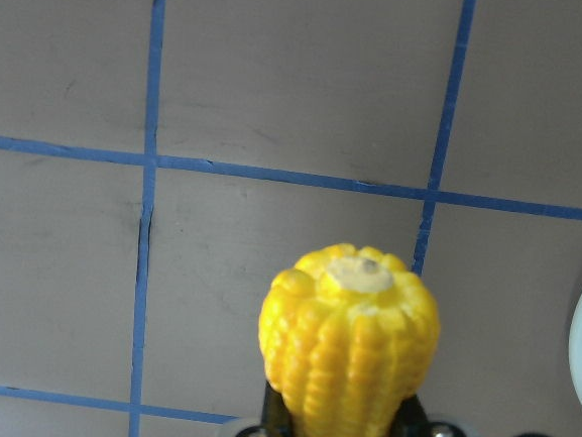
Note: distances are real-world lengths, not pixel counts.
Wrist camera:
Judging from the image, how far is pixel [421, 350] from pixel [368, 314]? 1.7 centimeters
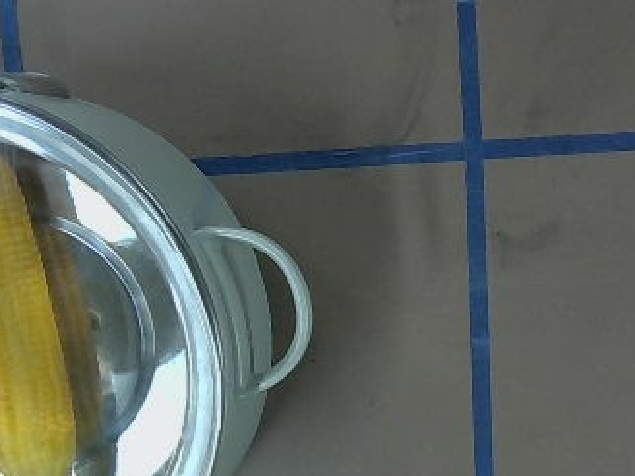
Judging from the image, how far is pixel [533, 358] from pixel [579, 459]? 6.3 centimeters
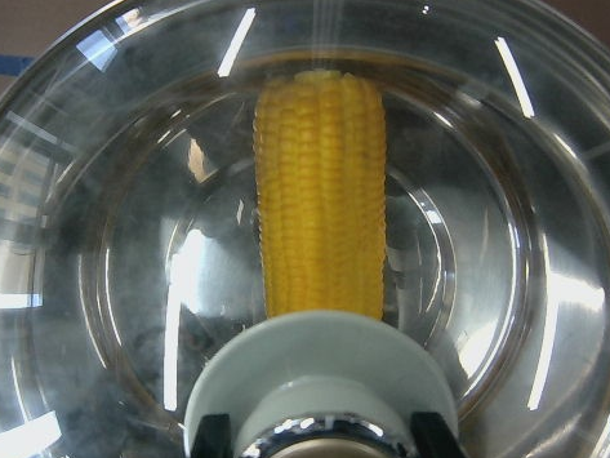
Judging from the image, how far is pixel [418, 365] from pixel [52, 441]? 13.6 centimeters
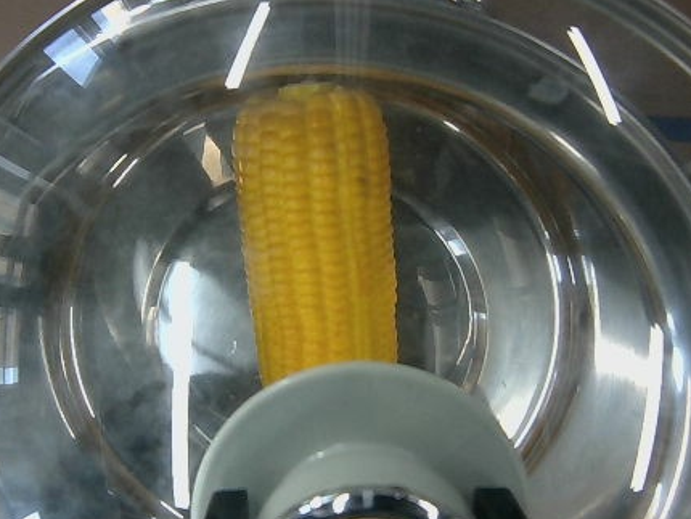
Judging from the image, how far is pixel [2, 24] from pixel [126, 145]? 12.2 centimeters
